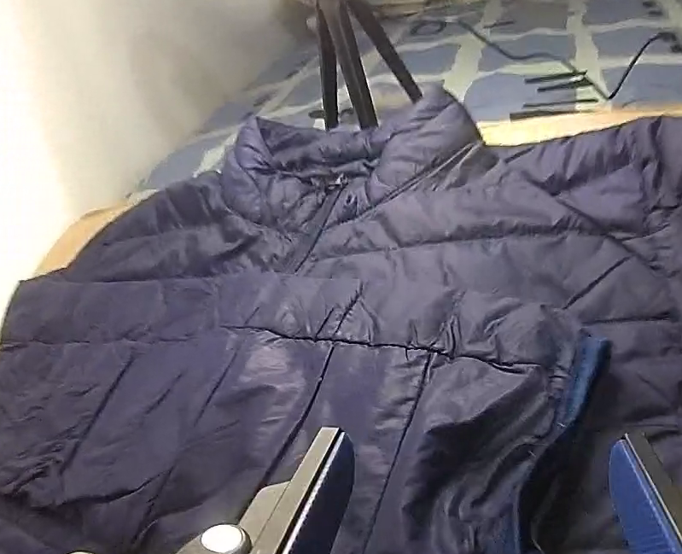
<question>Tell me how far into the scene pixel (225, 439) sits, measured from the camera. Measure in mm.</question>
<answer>approx. 235 mm</answer>
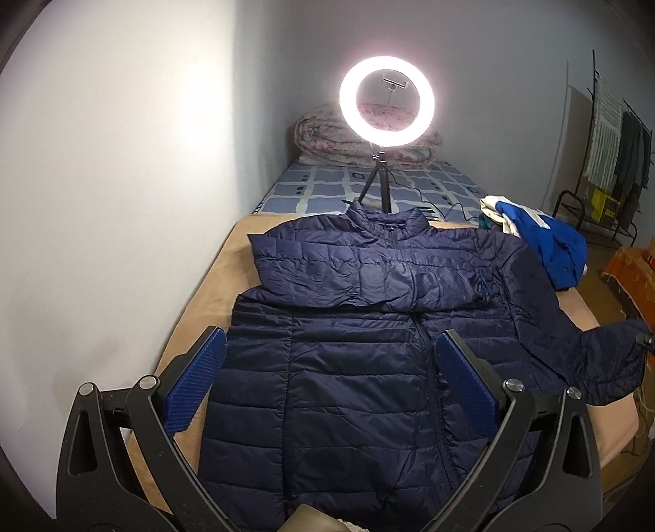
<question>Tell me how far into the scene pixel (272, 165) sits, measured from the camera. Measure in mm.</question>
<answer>approx. 959 mm</answer>
